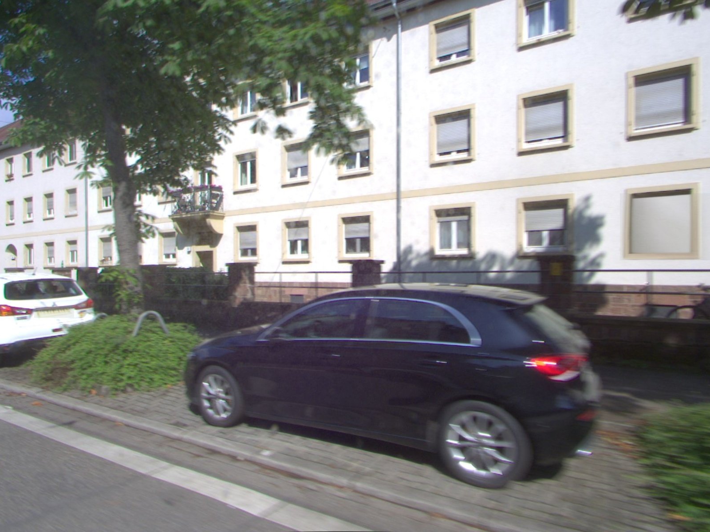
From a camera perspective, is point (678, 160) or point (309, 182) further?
point (309, 182)

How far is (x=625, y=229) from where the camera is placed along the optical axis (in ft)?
39.2

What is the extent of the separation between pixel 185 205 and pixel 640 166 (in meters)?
17.4

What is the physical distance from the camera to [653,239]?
38.7 ft

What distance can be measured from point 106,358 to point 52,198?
1081 inches

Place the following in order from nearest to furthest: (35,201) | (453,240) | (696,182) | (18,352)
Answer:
(18,352), (696,182), (453,240), (35,201)

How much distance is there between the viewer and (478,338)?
3.34 meters

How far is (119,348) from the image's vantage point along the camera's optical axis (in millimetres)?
5991

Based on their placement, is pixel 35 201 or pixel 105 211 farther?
pixel 35 201

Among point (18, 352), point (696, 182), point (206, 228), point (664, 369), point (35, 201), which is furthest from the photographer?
point (35, 201)

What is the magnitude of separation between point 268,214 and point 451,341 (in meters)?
14.4

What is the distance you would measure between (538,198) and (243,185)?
39.5ft

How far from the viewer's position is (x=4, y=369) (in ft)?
23.7

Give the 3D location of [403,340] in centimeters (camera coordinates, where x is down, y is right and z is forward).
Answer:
(71, 48, 435)

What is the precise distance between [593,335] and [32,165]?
3479cm

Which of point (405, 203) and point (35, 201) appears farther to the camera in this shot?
point (35, 201)

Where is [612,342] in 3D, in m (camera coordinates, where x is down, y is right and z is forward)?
(1.13, 3.92, 6.77)

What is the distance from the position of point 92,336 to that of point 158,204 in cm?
1707

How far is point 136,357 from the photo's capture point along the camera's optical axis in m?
6.08

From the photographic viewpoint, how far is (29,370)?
263 inches

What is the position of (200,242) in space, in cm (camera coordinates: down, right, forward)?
(-108, -739, 2056)

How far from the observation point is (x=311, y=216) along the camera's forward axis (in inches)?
671

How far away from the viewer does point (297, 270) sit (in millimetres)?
17379
